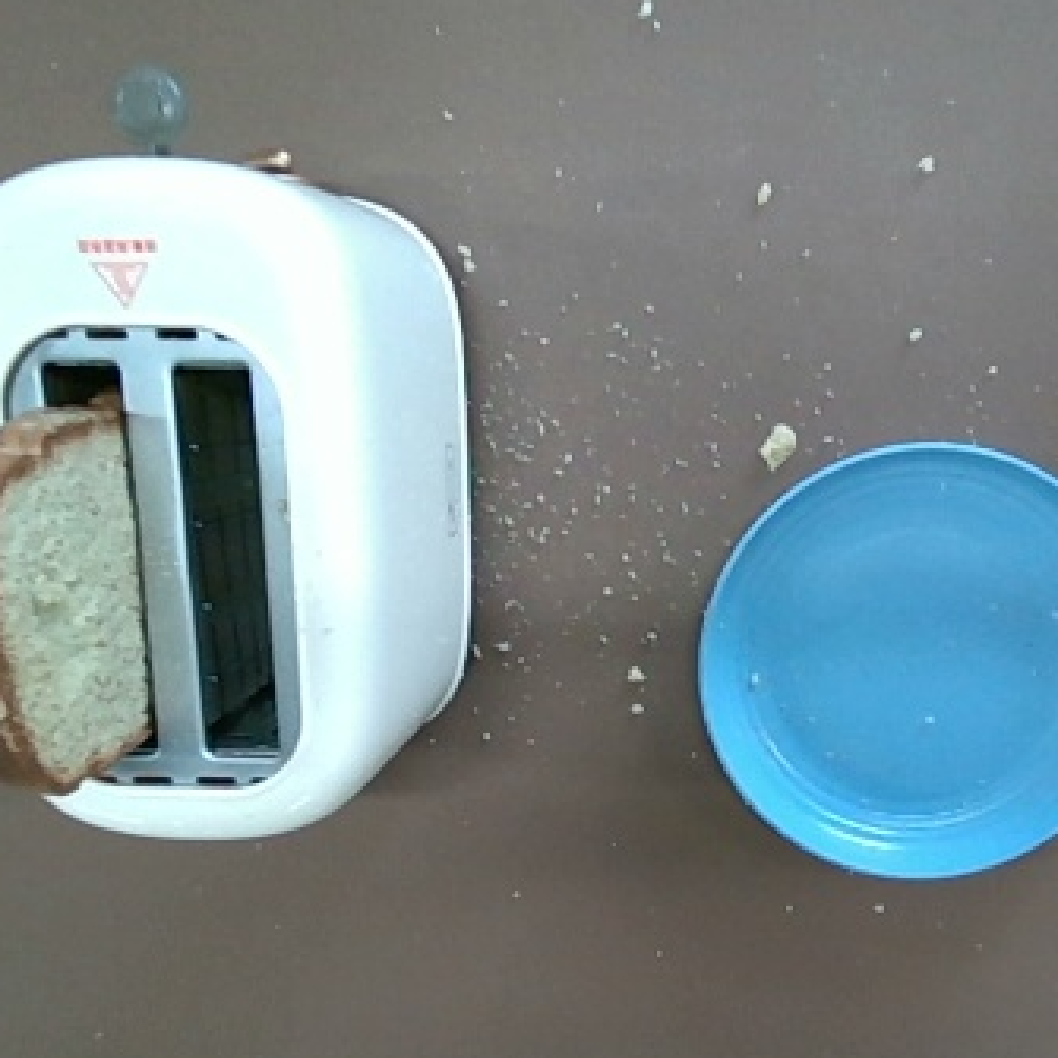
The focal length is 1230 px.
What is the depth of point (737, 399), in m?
0.532
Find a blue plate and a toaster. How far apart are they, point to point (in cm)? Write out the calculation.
Blue plate: pixel (926, 664), depth ≈ 55.4 cm
Toaster: pixel (266, 317), depth ≈ 37.2 cm
Difference in the image plane ≈ 25.6 cm
Depth difference = 55.4 - 37.2 = 18.2 cm
Straight-line distance = √(difference in the image plane² + depth difference²) = √(25.6² + 18.2²) = 31.4 cm
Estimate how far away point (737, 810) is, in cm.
57.9
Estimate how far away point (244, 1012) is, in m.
0.610
